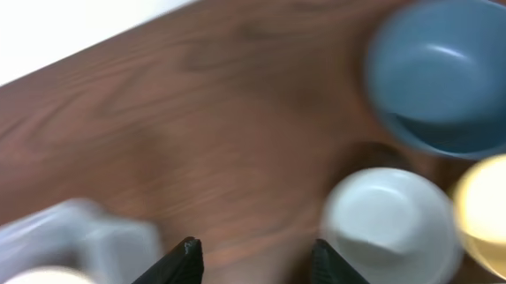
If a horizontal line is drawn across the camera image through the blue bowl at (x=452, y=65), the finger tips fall below it.
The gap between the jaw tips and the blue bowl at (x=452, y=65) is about 37.1 cm.
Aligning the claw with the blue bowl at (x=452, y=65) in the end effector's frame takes 23.7 cm to the right and 3.1 cm up.
